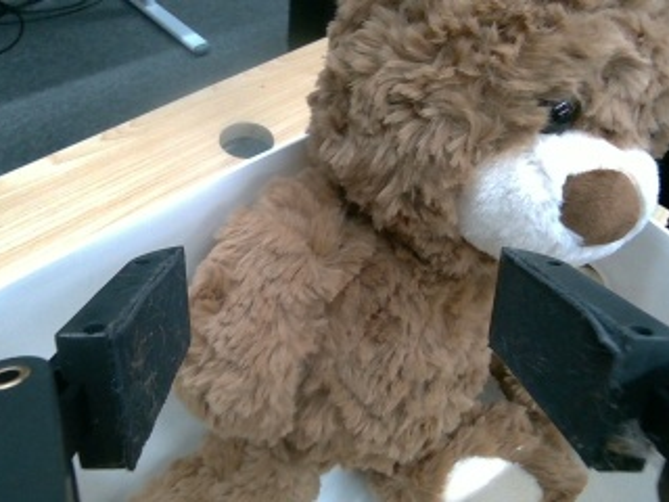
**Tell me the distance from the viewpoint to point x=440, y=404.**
Maybe 18.9 centimetres.

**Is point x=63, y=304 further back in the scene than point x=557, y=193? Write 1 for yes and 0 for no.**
1

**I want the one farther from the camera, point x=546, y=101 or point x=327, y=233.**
The farther one is point x=327, y=233.

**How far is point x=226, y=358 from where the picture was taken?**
Close to 15.9 centimetres.

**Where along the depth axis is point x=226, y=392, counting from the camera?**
15.9 centimetres.

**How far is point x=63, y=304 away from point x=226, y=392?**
Looks like 6.7 centimetres.

